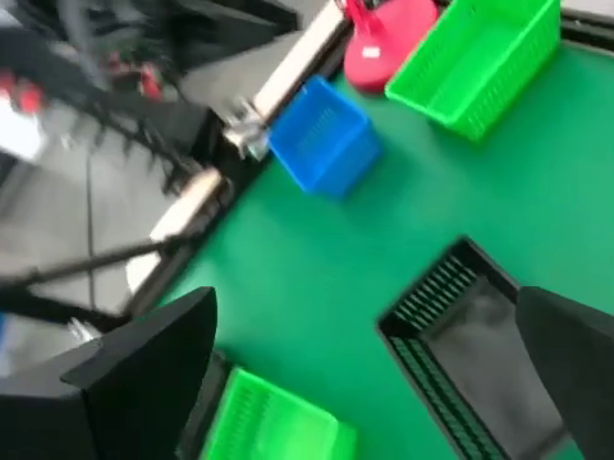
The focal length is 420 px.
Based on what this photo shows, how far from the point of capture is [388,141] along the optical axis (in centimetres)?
51.4

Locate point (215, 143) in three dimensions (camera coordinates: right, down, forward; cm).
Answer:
(-14.1, -13.4, 65.1)

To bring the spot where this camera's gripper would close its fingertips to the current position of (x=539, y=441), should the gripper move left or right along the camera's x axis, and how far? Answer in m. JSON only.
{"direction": "right", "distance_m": 0.149}

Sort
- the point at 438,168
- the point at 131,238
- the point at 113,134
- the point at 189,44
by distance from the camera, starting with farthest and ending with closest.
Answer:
the point at 131,238 > the point at 113,134 > the point at 438,168 > the point at 189,44

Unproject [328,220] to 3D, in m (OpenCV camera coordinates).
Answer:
(0.028, -0.012, 0.532)

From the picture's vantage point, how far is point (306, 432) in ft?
1.386

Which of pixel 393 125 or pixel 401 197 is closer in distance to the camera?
pixel 401 197

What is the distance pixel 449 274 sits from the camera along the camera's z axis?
35.0cm

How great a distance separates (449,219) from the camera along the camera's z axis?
1.347ft

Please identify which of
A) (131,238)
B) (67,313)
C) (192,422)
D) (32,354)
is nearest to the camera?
(192,422)

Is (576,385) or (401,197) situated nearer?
(576,385)

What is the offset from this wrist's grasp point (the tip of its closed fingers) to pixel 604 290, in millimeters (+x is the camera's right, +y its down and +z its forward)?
(206, 26, 188)

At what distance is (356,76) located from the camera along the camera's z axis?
567mm

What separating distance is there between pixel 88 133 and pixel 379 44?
7.842ft

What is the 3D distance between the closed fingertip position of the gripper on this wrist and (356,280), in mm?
357

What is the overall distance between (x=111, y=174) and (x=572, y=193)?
14.009 feet

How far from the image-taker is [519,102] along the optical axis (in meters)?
0.406

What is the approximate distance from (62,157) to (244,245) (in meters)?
5.176

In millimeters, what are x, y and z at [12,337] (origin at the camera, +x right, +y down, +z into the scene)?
(-2603, 956, 3752)

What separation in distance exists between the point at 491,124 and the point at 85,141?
259.5 cm

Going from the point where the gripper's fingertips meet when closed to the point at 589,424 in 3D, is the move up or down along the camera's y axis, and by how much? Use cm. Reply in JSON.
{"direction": "down", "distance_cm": 1.9}

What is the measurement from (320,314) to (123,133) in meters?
2.459

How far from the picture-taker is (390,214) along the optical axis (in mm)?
465

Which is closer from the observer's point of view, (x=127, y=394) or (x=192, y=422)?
(x=127, y=394)

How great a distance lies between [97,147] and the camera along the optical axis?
254.8 cm

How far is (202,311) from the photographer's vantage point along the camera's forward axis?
0.316ft

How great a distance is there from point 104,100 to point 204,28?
1.203 ft
